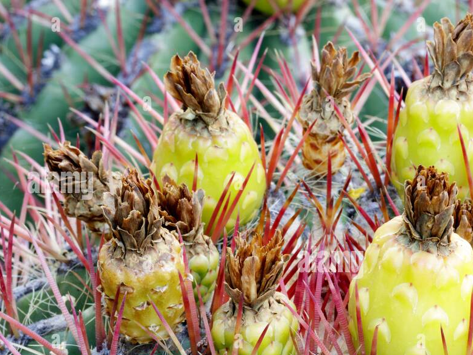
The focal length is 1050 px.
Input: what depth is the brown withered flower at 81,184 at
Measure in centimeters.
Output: Roughly 28.3 centimeters from the viewpoint.
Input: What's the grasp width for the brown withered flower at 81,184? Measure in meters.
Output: It's about 0.014 meters across.
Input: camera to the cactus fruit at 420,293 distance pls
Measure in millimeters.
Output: The camera is 249 millimeters from the cactus fruit at 420,293.
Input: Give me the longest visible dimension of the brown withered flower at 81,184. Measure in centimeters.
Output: Maybe 2.7 centimeters.
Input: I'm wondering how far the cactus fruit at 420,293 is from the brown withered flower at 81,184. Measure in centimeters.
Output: That's roughly 10.0 centimeters.
